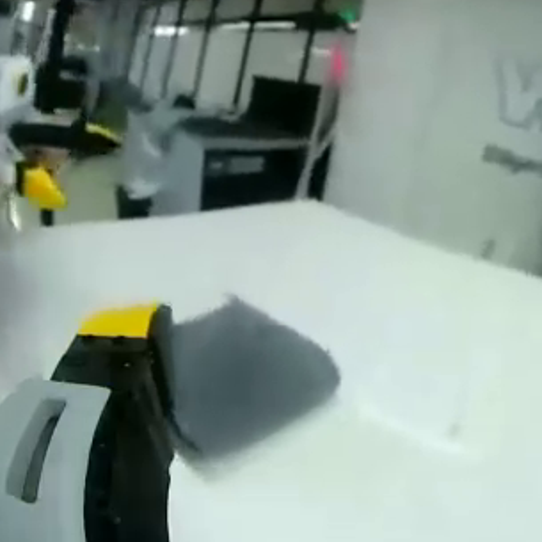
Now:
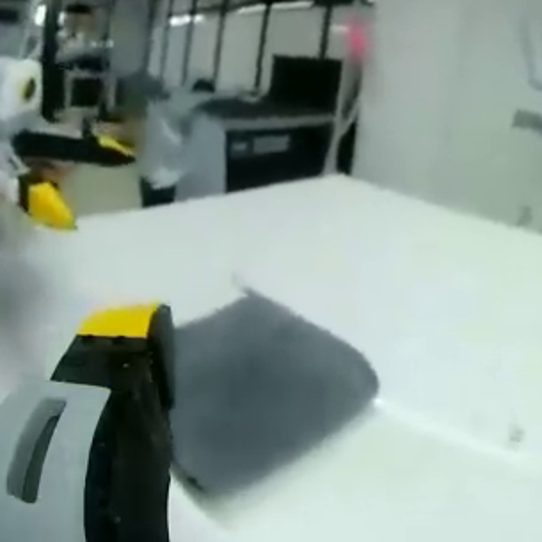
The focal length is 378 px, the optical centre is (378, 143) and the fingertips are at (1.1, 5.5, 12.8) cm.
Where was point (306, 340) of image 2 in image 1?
[280, 338]
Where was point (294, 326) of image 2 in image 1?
[269, 326]
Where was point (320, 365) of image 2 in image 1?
[293, 359]
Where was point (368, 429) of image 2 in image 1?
[331, 414]
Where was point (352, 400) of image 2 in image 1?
[319, 389]
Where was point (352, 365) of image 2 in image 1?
[319, 361]
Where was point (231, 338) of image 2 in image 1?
[220, 334]
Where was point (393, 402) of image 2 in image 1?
[353, 395]
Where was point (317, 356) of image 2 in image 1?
[289, 352]
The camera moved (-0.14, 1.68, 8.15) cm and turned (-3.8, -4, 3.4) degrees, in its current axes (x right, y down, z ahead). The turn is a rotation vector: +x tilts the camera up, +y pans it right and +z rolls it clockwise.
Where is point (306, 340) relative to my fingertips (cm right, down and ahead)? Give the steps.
Match in image 1: (280, 338)
Lens distortion: too large to triangulate
Estimated depth: about 30.9 cm
Right of the camera: about -6.6 cm
Down from the camera: about 18.1 cm
From the fingertips = (right, down, depth) - fingertips = (-6.6, 18.1, 30.9) - (1.1, 5.5, 12.8) = (-7.7, 12.6, 18.1) cm
Between the fingers? no
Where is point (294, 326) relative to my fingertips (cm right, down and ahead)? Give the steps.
Match in image 1: (269, 326)
Lens distortion: too large to triangulate
Estimated depth: about 32.5 cm
Right of the camera: about -8.1 cm
Down from the camera: about 17.4 cm
From the fingertips = (right, down, depth) - fingertips = (-8.1, 17.4, 32.5) - (1.1, 5.5, 12.8) = (-9.2, 11.9, 19.7) cm
Between the fingers? no
